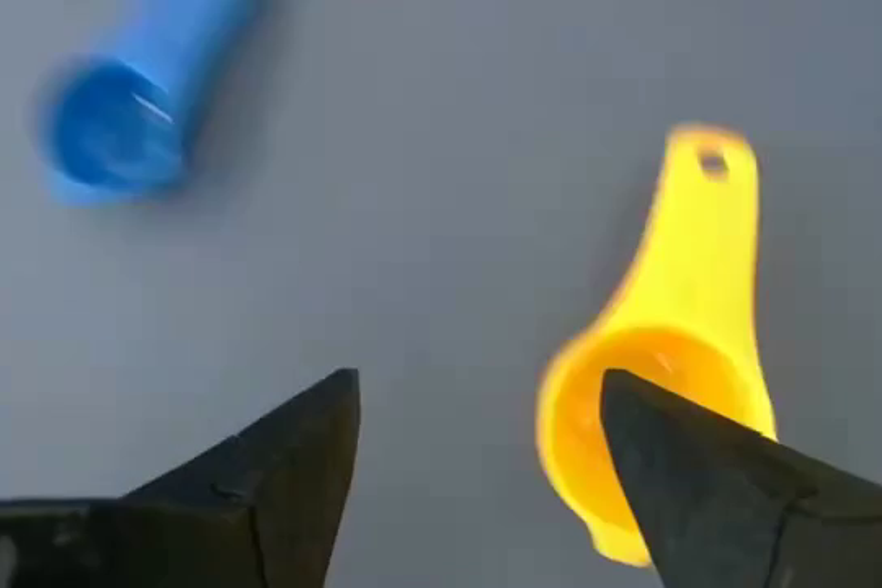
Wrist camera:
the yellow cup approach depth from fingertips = 6 centimeters
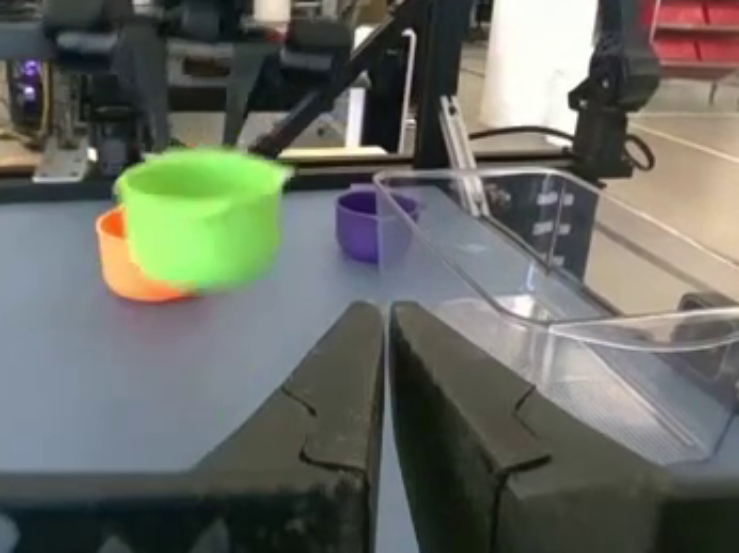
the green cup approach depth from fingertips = 20 centimeters
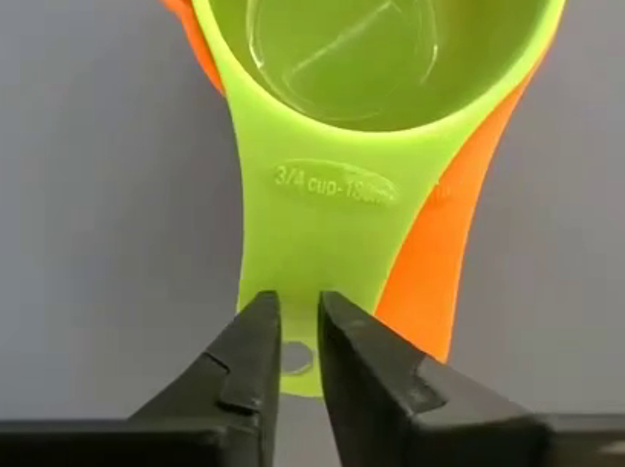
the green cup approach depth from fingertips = 3 centimeters
